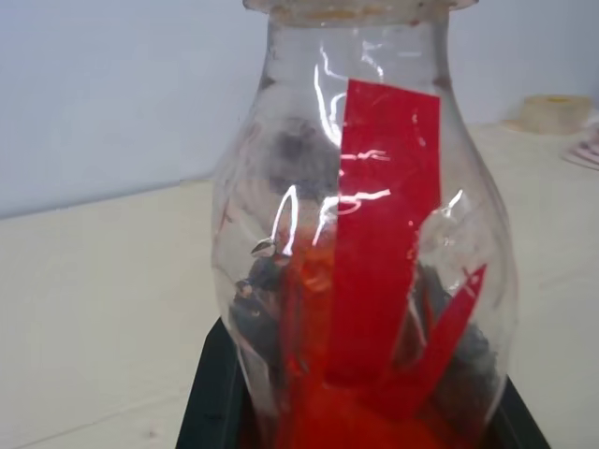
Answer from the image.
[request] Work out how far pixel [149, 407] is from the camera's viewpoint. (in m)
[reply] Depth: 0.244 m.
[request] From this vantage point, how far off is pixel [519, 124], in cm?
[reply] About 70.2 cm.
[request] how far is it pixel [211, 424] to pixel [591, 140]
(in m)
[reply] 0.663 m
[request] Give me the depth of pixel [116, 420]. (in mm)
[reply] The depth is 239 mm.
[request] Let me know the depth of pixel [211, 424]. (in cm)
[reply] Around 5.6 cm.
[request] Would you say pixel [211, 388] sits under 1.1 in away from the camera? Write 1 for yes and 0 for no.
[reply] 0
